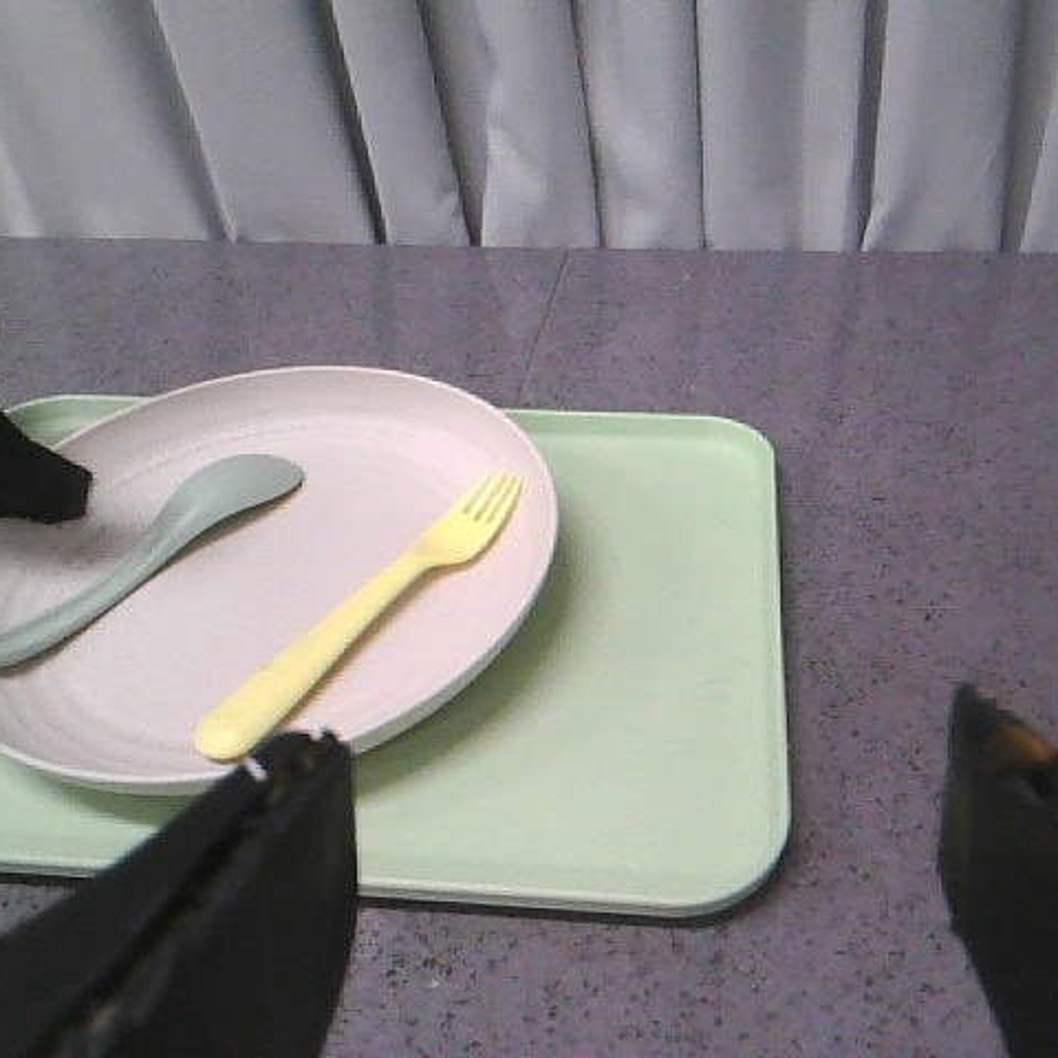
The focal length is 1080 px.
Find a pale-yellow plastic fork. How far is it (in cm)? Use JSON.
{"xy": [236, 726], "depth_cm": 37.2}
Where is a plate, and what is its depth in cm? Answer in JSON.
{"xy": [389, 446], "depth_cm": 49.8}
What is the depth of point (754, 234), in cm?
73.9
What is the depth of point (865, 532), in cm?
46.3
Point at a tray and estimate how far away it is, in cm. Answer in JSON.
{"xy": [605, 772], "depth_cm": 35.5}
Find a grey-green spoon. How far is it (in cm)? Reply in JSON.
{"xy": [236, 483], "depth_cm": 46.8}
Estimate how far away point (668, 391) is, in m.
0.57
